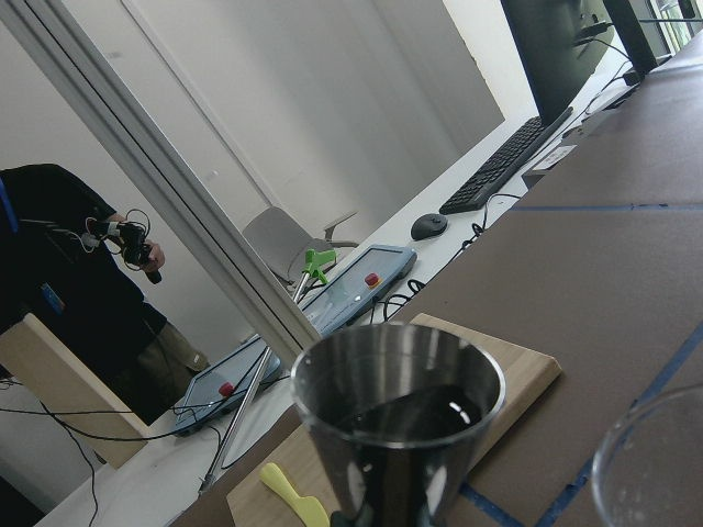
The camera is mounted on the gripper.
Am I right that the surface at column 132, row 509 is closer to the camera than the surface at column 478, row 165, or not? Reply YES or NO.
YES.
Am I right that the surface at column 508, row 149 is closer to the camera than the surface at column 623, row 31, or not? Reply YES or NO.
NO.
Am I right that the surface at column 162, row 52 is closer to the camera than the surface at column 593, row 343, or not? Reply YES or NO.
NO.
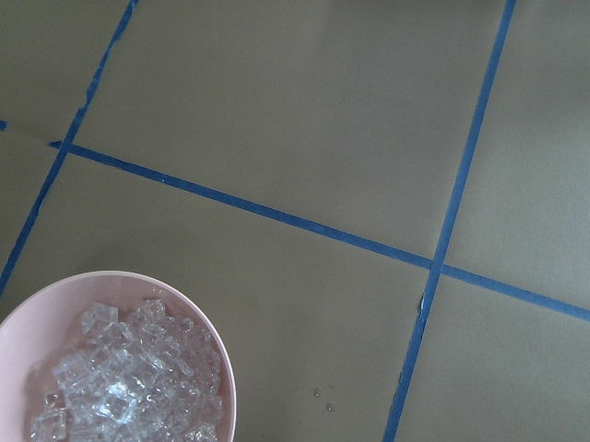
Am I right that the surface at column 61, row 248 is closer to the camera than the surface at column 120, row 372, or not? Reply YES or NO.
NO.
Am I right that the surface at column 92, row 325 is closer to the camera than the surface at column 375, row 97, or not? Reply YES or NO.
YES.
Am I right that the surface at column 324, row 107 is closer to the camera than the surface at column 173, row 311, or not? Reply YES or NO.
NO.
